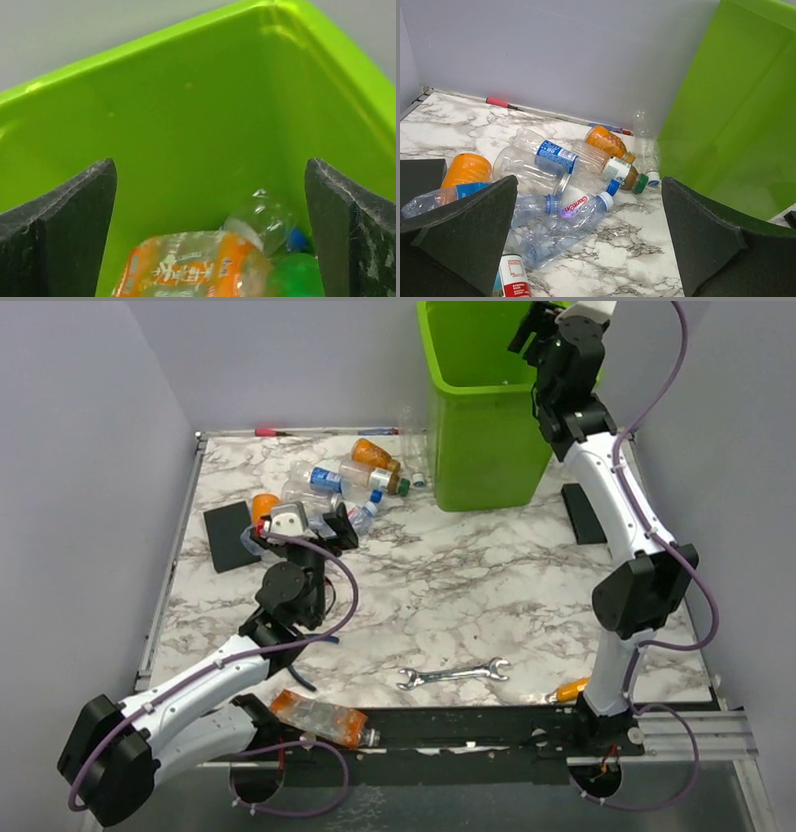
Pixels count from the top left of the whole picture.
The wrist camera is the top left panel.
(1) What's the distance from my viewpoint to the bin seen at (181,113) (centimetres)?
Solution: 36 cm
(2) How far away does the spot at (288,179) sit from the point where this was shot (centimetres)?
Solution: 44 cm
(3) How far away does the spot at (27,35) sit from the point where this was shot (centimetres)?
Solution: 33 cm
